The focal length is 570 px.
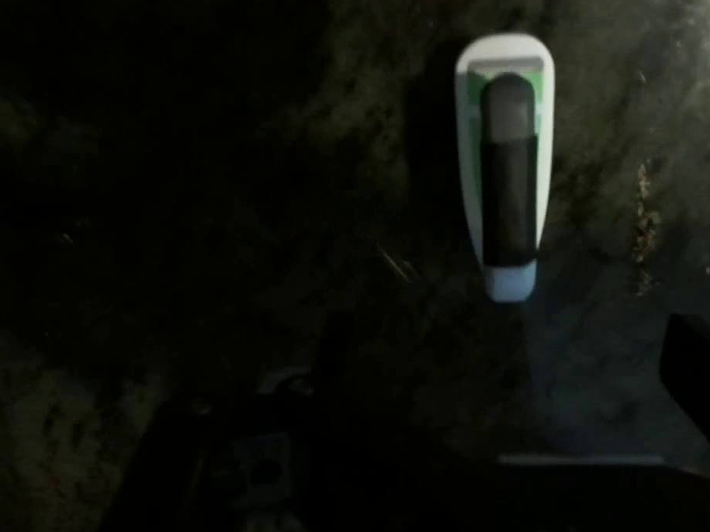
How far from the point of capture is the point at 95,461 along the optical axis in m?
0.382

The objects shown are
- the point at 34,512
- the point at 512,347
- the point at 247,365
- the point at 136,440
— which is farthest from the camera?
the point at 34,512

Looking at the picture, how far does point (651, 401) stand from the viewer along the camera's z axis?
29.2cm

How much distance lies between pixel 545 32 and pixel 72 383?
32.8cm

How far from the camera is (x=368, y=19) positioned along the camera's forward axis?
0.249 m

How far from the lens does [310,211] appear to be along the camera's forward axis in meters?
0.288

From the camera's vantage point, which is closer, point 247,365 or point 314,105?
point 314,105

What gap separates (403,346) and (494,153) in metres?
0.142

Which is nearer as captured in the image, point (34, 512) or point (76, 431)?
point (76, 431)

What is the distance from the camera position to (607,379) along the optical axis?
292mm

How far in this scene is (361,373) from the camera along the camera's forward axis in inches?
12.53

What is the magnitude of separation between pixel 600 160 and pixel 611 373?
114 millimetres

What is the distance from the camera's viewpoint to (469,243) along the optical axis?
0.278 metres

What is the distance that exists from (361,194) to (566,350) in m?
0.133

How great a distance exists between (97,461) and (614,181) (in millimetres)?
355

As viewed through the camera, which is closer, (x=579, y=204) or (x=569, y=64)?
(x=569, y=64)

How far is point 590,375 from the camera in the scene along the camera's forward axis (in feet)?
0.960

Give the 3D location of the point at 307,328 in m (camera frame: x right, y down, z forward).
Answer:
(-0.025, 0.034, 0.314)

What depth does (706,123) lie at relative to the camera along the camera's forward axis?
0.780 feet

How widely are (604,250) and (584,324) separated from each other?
0.041m

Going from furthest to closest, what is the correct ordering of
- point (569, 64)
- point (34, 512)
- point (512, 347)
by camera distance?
point (34, 512)
point (512, 347)
point (569, 64)

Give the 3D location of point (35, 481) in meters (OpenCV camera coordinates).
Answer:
(-0.214, 0.146, 0.400)

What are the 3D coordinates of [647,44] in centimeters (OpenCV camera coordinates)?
(12.3, -9.3, 23.1)
